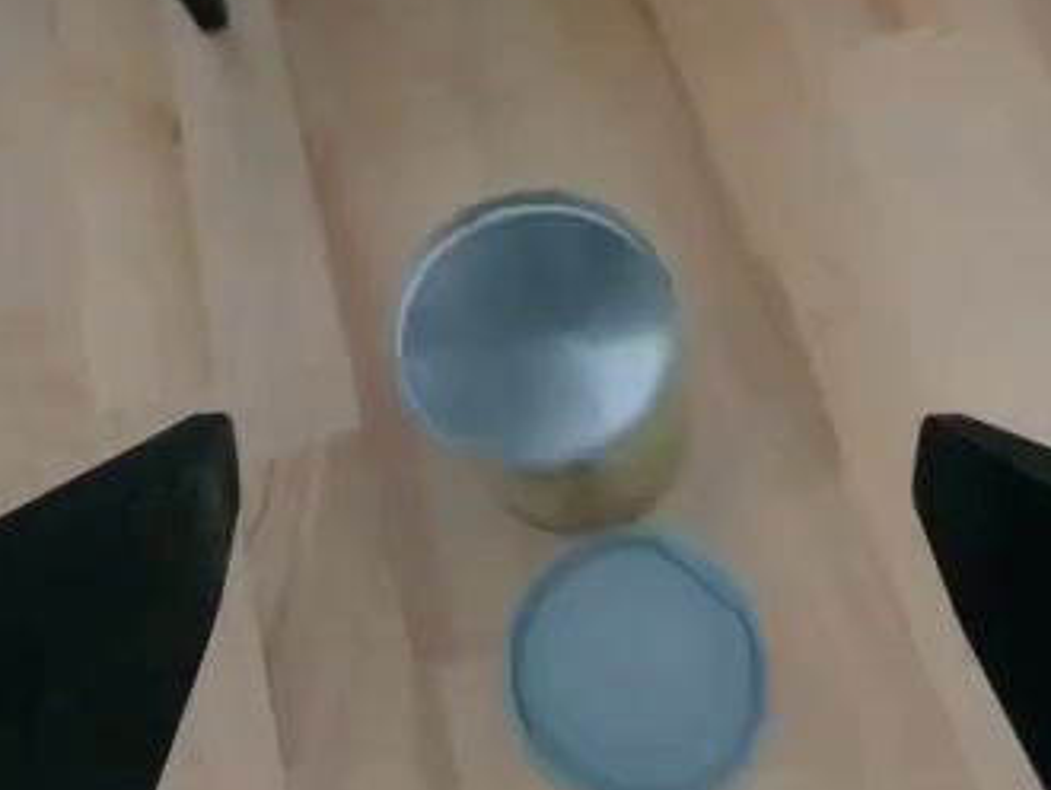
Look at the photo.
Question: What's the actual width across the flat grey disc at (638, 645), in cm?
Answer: My estimate is 6 cm.

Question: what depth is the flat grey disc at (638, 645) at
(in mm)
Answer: 247 mm from the camera.

